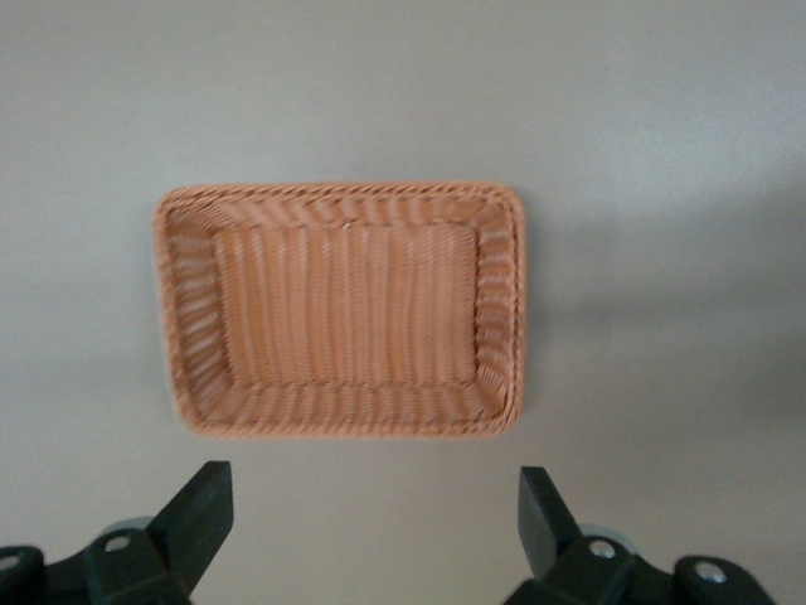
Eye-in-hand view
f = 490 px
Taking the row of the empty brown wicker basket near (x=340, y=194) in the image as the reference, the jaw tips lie below it.
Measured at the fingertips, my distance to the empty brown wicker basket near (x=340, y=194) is 12.9in.
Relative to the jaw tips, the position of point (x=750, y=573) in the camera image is lower.
